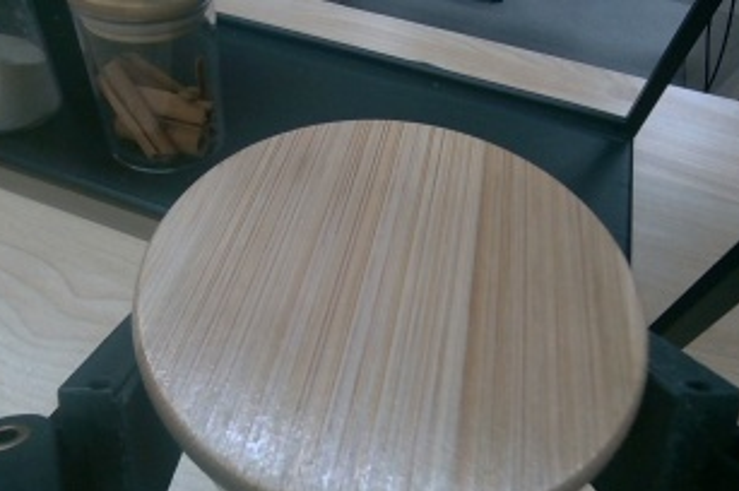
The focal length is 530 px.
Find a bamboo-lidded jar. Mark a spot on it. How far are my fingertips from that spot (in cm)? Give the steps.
Where the fingertips would meet: pixel (364, 319), depth ≈ 11.2 cm
Bamboo-lidded jar: pixel (391, 326), depth ≈ 6.9 cm
Ahead = object depth − fingertip depth = 6.9 − 11.2 = -4.3 cm
Right of the fingertips ≈ 0.0 cm
Down from the fingertips ≈ -0.2 cm
Straight-line distance = √(ahead² + right² + down²) = √((-4.3)² + 0.0² + (-0.2)²) = 4.3 cm
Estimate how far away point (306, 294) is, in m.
0.072
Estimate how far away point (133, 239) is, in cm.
25.8
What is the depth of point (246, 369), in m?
0.065
